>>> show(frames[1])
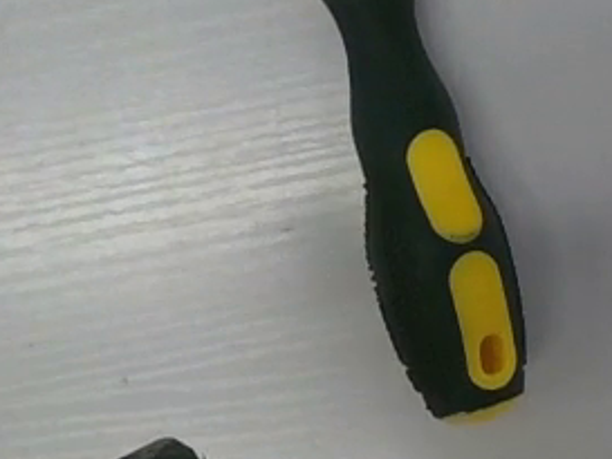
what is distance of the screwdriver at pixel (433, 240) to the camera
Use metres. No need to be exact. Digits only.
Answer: 0.19
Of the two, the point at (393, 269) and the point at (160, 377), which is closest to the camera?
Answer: point at (393, 269)
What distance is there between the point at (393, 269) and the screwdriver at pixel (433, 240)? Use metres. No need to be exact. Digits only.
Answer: 0.01
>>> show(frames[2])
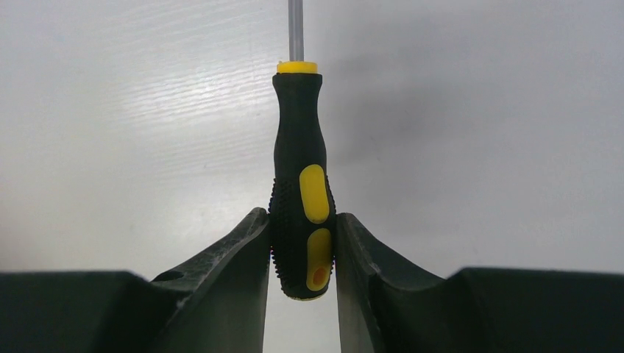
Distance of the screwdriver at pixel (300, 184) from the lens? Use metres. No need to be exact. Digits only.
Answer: 0.12
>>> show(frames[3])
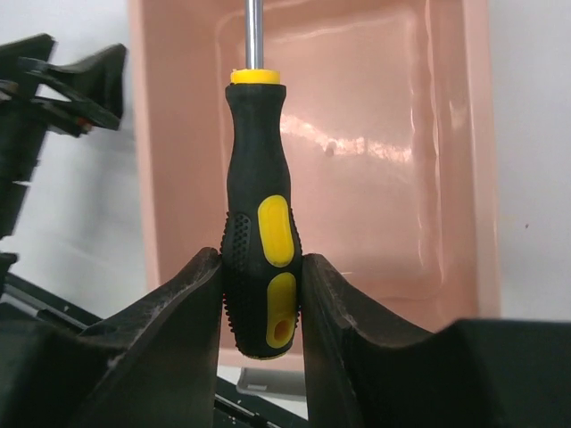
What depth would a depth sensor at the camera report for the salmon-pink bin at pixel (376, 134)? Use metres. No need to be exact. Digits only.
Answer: 0.34
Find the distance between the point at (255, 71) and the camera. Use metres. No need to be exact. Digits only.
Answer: 0.12
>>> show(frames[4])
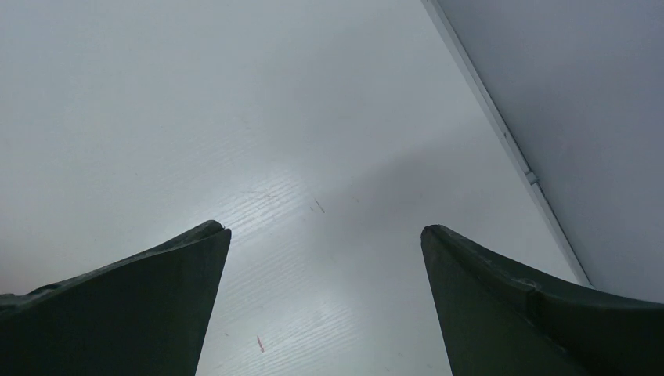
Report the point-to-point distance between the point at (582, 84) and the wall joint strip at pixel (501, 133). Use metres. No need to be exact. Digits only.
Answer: 0.08
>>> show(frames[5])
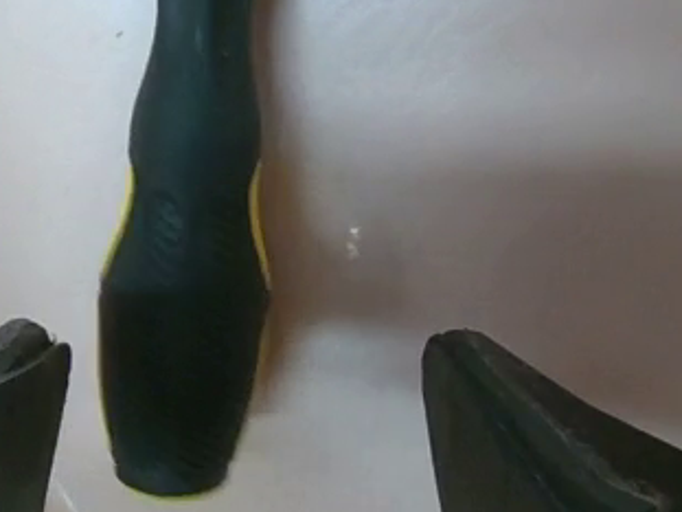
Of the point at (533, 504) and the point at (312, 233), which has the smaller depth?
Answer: point at (533, 504)
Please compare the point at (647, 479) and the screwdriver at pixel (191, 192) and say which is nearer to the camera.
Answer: point at (647, 479)
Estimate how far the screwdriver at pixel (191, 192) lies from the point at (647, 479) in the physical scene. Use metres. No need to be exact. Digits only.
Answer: 0.09
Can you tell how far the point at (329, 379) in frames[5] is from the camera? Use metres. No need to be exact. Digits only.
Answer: 0.18
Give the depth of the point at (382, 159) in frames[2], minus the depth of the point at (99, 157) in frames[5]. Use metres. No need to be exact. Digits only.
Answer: 0.05
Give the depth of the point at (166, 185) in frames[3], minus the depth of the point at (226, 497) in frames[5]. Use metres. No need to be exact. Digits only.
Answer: 0.08
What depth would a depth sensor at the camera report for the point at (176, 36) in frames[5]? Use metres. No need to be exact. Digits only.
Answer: 0.15
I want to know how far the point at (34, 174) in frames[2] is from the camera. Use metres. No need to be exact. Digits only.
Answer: 0.23
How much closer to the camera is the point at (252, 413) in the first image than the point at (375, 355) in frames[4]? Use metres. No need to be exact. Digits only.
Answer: 0.10
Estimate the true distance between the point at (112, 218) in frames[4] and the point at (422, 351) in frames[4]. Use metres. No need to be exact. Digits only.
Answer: 0.33
